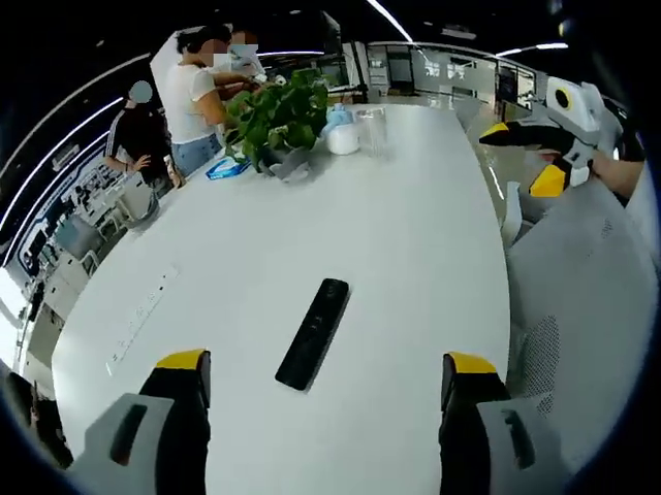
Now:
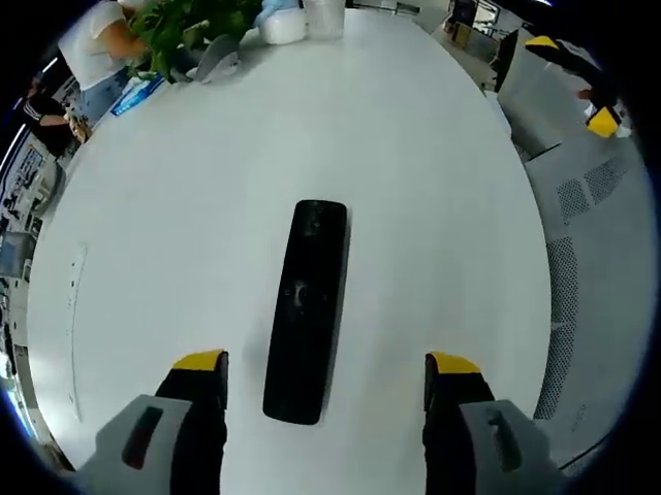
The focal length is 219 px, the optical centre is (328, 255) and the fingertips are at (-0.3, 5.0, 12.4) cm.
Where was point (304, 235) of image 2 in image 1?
[326, 296]
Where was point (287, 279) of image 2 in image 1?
[309, 314]
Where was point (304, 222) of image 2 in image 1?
[327, 289]
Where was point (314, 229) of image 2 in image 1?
[331, 294]
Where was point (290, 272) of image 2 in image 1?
[311, 311]
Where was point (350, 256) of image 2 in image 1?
[343, 316]
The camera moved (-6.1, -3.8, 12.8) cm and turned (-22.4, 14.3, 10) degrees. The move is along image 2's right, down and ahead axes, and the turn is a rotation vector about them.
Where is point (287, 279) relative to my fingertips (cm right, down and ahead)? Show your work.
In image 1: (309, 314)
Lens distortion: small
With the camera's turn undone = (309, 314) rotated by (22.4, -14.3, -10) degrees = (256, 235)
Shift in y = 235 − 279 = -44 px
Pixels from centre = 235 − 255 = -20 px
Depth = (focal length × move down − pixels from centre × move ahead) ÷ shift = (219 × (-3.8) − (-20) × 12.8) ÷ (-44) = (-832.2 − (-256)) ÷ (-44) = -576.2 ÷ (-44) = 13.1 cm
Right of the camera = (x − centre x) × depth ÷ focal length = (287 − 328) × 13.1 ÷ 219 = -2.5 cm
Down from the camera = (y − centre y) × depth ÷ focal length = (279 − 255) × 13.1 ÷ 219 = 1.4 cm
From the fingertips = (right, down, depth) − fingertips = (-2.5, 1.4, 13.1) − (-0.3, 5.0, 12.4) = (-2.2, -3.6, 0.7) cm
Would the fingertips close on that exact spot? no
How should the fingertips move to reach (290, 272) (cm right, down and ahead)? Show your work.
In image 1: (311, 311)
Lens distortion: small
With the camera's turn undone = (311, 311) rotated by (22.4, -14.3, -10) degrees = (257, 232)
Shift in y = 232 − 272 = -40 px
Pixels from centre = 232 − 255 = -23 px
Depth = (focal length × move down − pixels from centre × move ahead) ÷ shift = (219 × (-3.8) − (-23) × 12.8) ÷ (-40) = (-832.2 − (-294.4)) ÷ (-40) = -537.8 ÷ (-40) = 13.4 cm
Right of the camera = (x − centre x) × depth ÷ focal length = (290 − 328) × 13.4 ÷ 219 = -2.3 cm
Down from the camera = (y − centre y) × depth ÷ focal length = (272 − 255) × 13.4 ÷ 219 = 1.0 cm
From the fingertips = (right, down, depth) − fingertips = (-2.3, 1.0, 13.4) − (-0.3, 5.0, 12.4) = (-2.0, -4.0, 1.0) cm
Would the fingertips close on that exact spot? no
